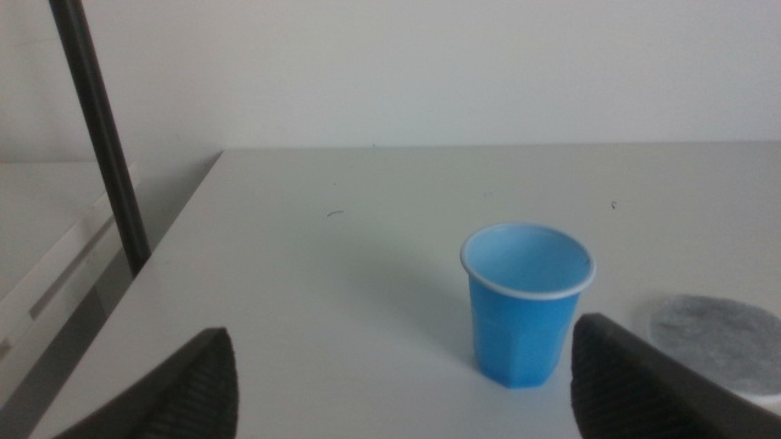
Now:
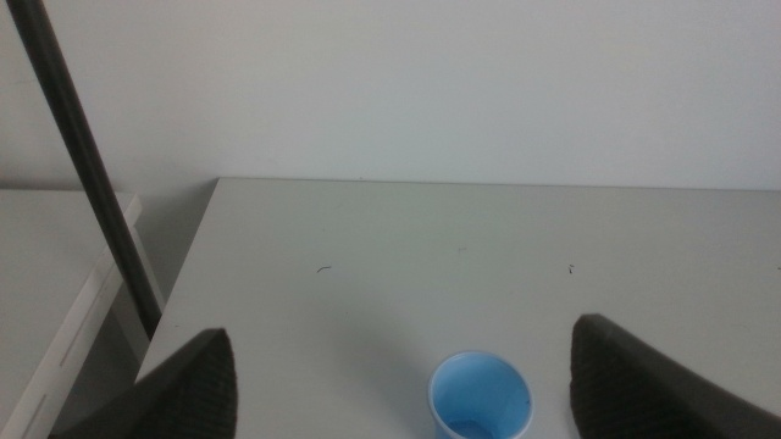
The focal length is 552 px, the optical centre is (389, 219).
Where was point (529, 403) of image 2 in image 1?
[589, 262]
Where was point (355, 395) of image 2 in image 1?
[373, 313]
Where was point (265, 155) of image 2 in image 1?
[272, 120]
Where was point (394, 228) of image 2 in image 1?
[411, 181]
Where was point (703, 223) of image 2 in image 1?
[751, 169]
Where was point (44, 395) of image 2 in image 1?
[8, 334]
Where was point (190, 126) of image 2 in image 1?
[194, 88]
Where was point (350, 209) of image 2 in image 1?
[363, 169]
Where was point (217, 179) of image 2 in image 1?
[221, 151]
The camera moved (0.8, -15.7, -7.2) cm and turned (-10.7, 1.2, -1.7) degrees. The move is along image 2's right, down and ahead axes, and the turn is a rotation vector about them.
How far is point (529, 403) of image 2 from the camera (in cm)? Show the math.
Same point in image 1: (589, 262)
Lens distortion: small
Corrected for the turn = (589, 262) rotated by (10.7, -1.2, 1.7) degrees = (577, 164)
Parallax in y = 164 - 403 = -239 px
Pixels from centre = 164 - 219 = -55 px
Depth = (focal length × move down - pixels from centre × move ahead) / parallax = (552 × (-15.7) - (-55) × (-7.2)) / (-239) = (-8666.4 - 396) / (-239) = -9062.4 / (-239) = 37.9 cm
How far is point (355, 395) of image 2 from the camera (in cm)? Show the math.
Same point in image 1: (373, 313)
Lens distortion: small
Corrected for the turn = (373, 313) rotated by (10.7, -1.2, 1.7) degrees = (360, 208)
Parallax in y = 208 - 395 = -187 px
Pixels from centre = 208 - 219 = -11 px
Depth = (focal length × move down - pixels from centre × move ahead) / parallax = (552 × (-15.7) - (-11) × (-7.2)) / (-187) = (-8666.4 - 79.2) / (-187) = -8745.6 / (-187) = 46.8 cm
